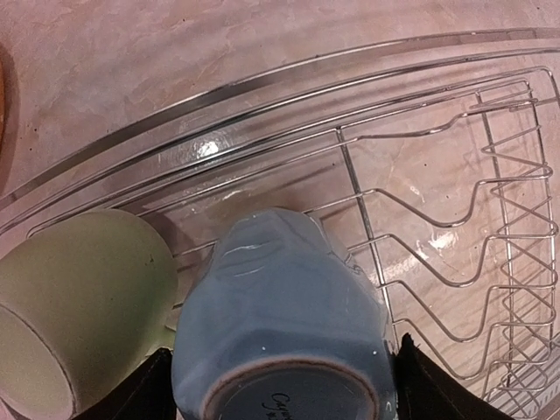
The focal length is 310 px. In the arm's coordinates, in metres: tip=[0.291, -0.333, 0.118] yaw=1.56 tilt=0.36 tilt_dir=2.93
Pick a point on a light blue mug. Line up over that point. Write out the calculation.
Light blue mug: at (283, 323)
Spot straight below the gripper: (284, 363)
Error right in the image: about -0.001 m
Error up in the image: about 0.025 m
Image right, in the arm's axes = (cos(yaw), sin(yaw)) = (cos(1.56), sin(1.56)) = (0.011, 1.000)
Image up, in the arm's axes = (-sin(yaw), cos(yaw)) = (-1.000, 0.011)
Move = error right * image right + error up * image up = -0.001 * (0.011, 1.000) + 0.025 * (-1.000, 0.011) = (-0.025, -0.001) m
Goal = tip + move = (0.291, -0.333) + (-0.025, -0.001) = (0.266, -0.334) m
Length of the move = sqrt((-0.025)^2 + (-0.001)^2) = 0.025 m
Lined up already (within 0.02 m)? 0.025 >= 0.02, so no
